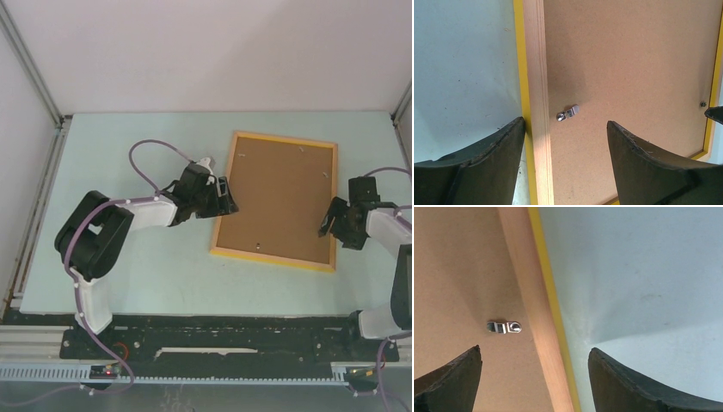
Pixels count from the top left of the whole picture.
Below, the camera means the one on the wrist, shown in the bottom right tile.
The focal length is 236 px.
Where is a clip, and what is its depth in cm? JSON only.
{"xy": [503, 327], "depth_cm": 16.7}
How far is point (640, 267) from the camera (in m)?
0.128
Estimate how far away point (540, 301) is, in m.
0.140
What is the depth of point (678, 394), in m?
0.079
